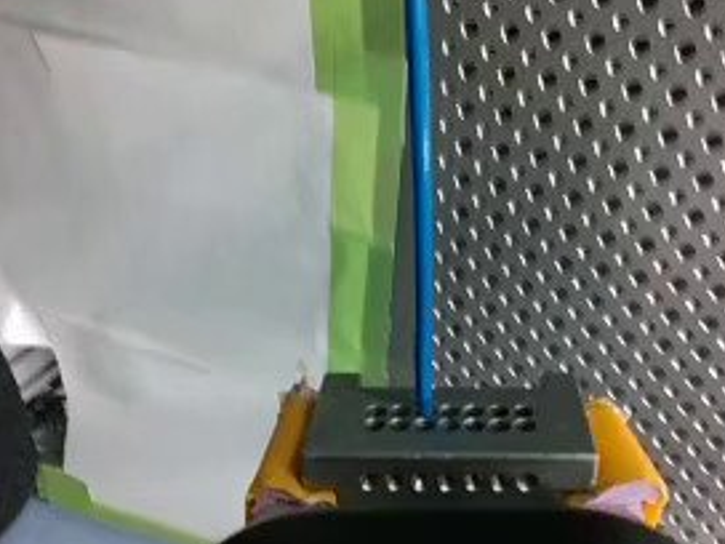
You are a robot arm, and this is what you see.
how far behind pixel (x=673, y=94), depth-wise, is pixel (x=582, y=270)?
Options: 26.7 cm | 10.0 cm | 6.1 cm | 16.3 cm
6.1 cm
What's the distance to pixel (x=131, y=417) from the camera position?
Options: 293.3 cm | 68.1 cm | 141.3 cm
68.1 cm
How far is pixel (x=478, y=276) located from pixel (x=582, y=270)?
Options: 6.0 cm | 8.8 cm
6.0 cm
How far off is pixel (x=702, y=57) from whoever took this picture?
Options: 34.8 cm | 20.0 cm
34.8 cm
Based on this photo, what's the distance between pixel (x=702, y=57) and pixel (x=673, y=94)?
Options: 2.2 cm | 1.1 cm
2.2 cm
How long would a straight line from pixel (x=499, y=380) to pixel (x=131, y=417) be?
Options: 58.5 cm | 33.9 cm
33.9 cm
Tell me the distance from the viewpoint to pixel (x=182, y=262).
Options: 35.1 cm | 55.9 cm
55.9 cm
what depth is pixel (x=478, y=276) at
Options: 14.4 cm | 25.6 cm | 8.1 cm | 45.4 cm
45.4 cm
